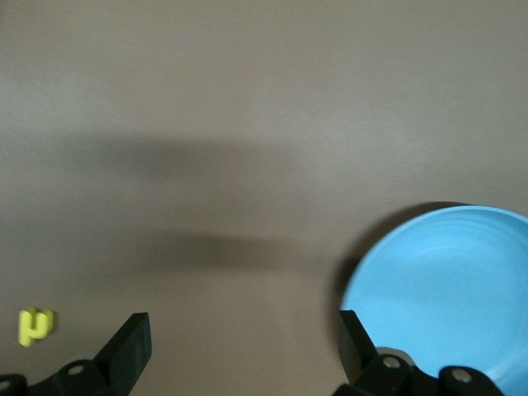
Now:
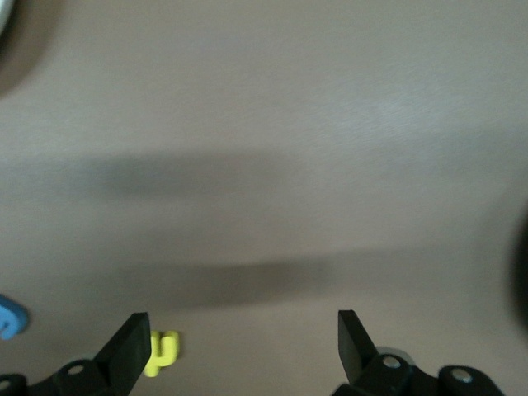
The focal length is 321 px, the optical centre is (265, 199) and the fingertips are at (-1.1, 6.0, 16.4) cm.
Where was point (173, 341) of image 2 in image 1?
[45, 318]
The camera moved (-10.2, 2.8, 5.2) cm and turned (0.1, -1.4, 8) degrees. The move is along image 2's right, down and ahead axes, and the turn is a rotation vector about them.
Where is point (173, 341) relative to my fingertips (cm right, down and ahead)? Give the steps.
Match in image 1: (45, 318)
Lens distortion: small
Without the rotation = (45, 318) rotated by (-0.1, 1.4, -8) degrees = (74, 345)
Parallax in x = 74 - 173 = -99 px
Pixels from centre = 74 - 265 = -191 px
Depth = (focal length * move right - pixels from centre * move ahead) / parallax = (321 * (-10.2) - (-191) * 5.2) / (-99) = (-3274.2 - (-993.2)) / (-99) = -2281 / (-99) = 23.0 cm
Right of the camera ~ -6.7 cm
Down from the camera ~ 10.3 cm
Offset = (right, down, depth) - fingertips = (-6.7, 10.3, 23.0) - (-1.1, 6.0, 16.4) = (-5.6, 4.3, 6.6) cm
Between the fingers? no
